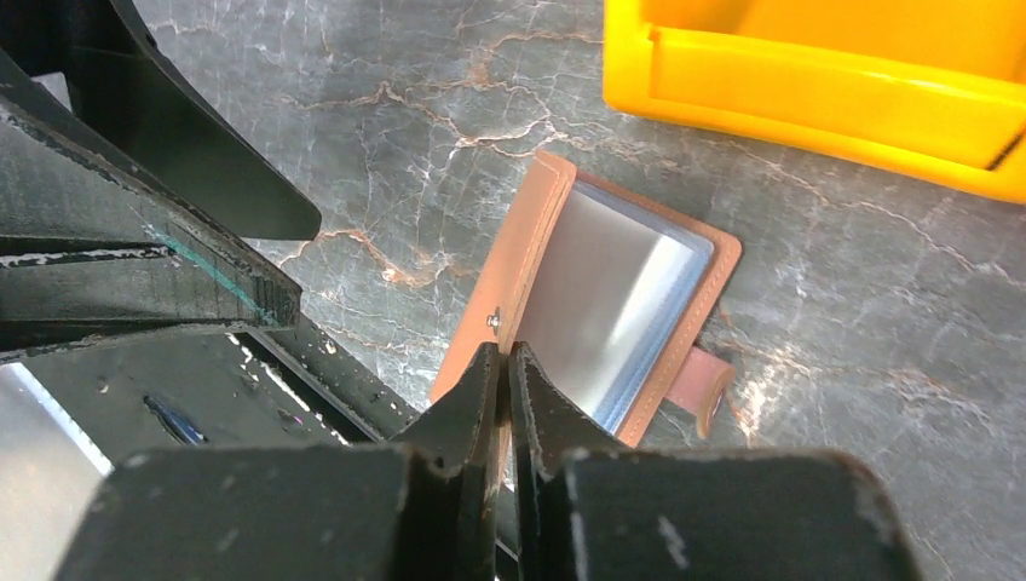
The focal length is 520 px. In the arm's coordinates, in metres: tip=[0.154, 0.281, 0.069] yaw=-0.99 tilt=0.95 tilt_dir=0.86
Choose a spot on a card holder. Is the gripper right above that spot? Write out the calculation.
Card holder: at (672, 368)
Spot straight below the gripper: (552, 340)
Gap right in the picture ≈ 0.041 m
Gap up in the picture ≈ -0.010 m
Picture right, in the arm's axes = (cos(yaw), sin(yaw)) = (cos(-0.99), sin(-0.99)) = (0.549, -0.836)
Picture up, in the arm's axes = (-sin(yaw), cos(yaw)) = (0.836, 0.549)
Move = gap right · picture right + gap up · picture up = 0.041 · (0.549, -0.836) + (-0.010) · (0.836, 0.549) = (0.014, -0.040) m
Target = tip + move = (0.154, 0.281) + (0.014, -0.040) = (0.168, 0.241) m
Distance to move = √(0.014² + (-0.040)²) = 0.042 m
Lined up (within 0.02 m)? 0.042 ≥ 0.02, so no
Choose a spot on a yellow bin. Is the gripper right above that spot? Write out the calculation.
Yellow bin: at (877, 84)
Spot straight below the gripper: (552, 340)
Gap right in the picture ≈ 0.095 m
Gap up in the picture ≈ 0.068 m
Picture right, in the arm's axes = (cos(yaw), sin(yaw)) = (cos(-0.99), sin(-0.99)) = (0.549, -0.836)
Picture up, in the arm's axes = (-sin(yaw), cos(yaw)) = (0.836, 0.549)
Move = gap right · picture right + gap up · picture up = 0.095 · (0.549, -0.836) + 0.068 · (0.836, 0.549) = (0.109, -0.042) m
Target = tip + move = (0.154, 0.281) + (0.109, -0.042) = (0.263, 0.239) m
Distance to move = √(0.109² + (-0.042)²) = 0.117 m
Lined up (within 0.02 m)? 0.117 ≥ 0.02, so no
